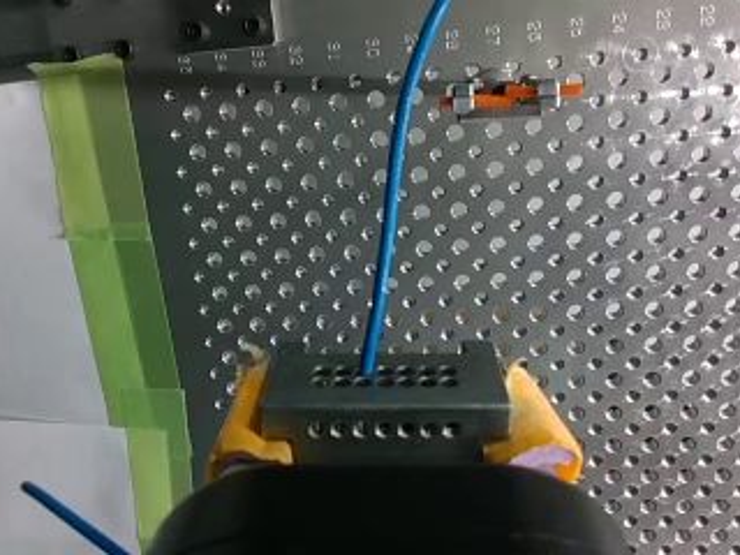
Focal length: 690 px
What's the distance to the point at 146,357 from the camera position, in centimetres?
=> 42.0
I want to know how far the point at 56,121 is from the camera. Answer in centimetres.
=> 38.9
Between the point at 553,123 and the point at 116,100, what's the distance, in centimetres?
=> 23.2
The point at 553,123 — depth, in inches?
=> 14.0
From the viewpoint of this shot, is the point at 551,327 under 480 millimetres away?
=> Yes.
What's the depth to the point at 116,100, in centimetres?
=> 38.1
